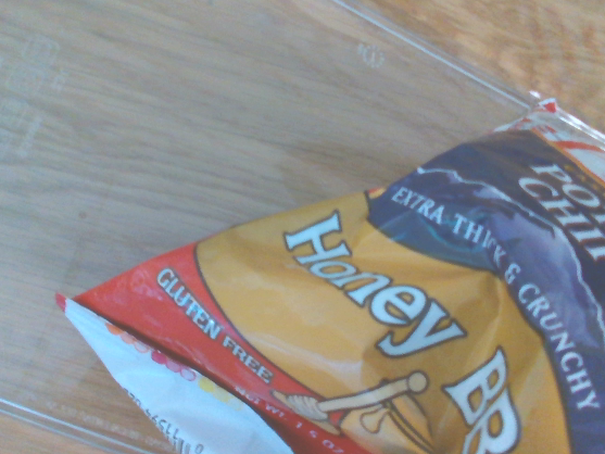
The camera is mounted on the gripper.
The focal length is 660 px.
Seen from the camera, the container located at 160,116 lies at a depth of 0.193 meters.
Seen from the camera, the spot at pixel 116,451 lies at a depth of 0.178 meters.
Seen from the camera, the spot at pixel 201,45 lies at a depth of 0.199 meters.
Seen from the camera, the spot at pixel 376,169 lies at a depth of 0.211 meters.
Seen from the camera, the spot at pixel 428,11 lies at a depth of 0.226 meters.
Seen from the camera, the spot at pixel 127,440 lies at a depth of 0.179 meters.
